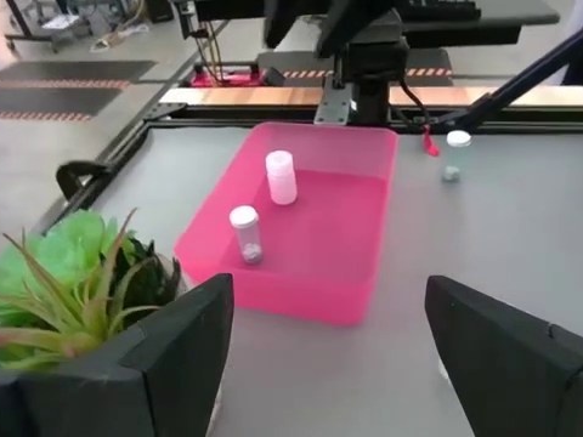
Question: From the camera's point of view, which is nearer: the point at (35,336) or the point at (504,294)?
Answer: the point at (35,336)

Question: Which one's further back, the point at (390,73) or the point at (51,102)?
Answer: the point at (51,102)

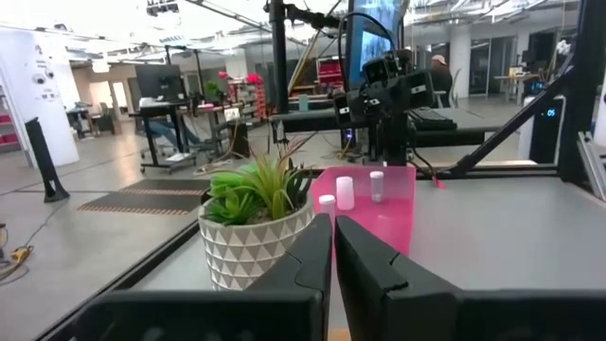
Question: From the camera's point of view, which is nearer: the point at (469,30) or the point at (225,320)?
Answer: the point at (225,320)

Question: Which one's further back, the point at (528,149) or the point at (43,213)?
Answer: the point at (43,213)

